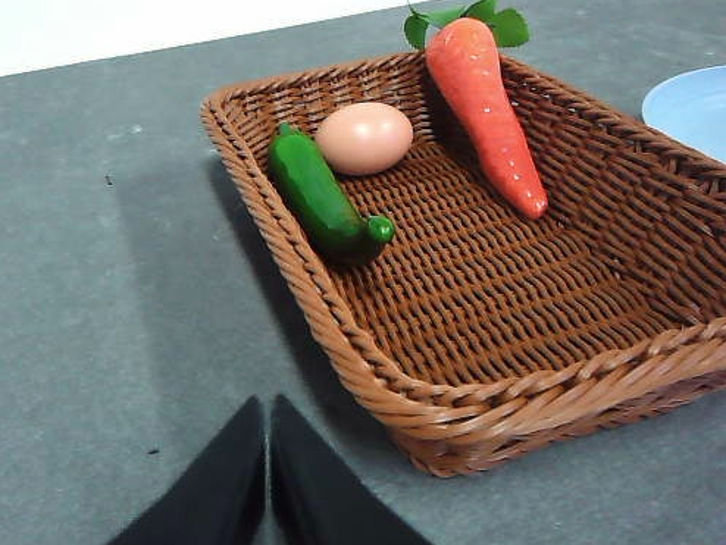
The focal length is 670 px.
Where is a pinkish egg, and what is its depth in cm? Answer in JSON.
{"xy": [363, 137], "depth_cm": 39.0}
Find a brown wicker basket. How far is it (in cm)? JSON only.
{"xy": [551, 343], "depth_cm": 28.3}
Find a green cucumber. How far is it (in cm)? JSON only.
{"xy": [324, 194], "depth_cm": 35.0}
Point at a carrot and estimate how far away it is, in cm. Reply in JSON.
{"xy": [488, 106], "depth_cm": 37.9}
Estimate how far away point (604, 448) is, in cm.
25.1
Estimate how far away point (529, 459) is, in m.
0.250
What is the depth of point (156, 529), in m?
0.078
